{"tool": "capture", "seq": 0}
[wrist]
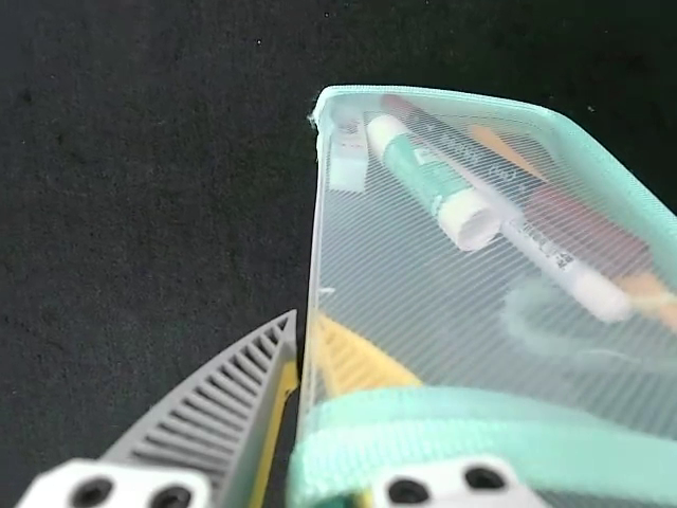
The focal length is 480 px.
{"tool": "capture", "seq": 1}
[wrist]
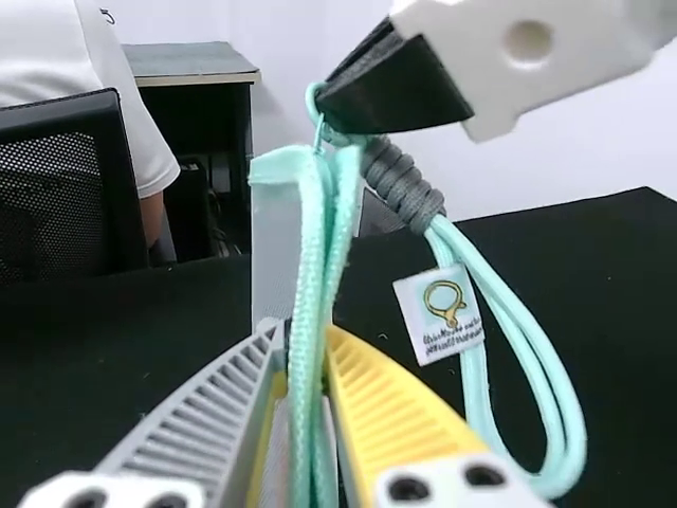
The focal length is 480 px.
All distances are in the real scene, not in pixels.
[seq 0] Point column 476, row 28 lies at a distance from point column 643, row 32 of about eight centimetres.
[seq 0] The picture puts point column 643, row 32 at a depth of twenty-two centimetres.
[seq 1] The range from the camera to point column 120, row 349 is forty centimetres.
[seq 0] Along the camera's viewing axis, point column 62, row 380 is twenty-seven centimetres out.
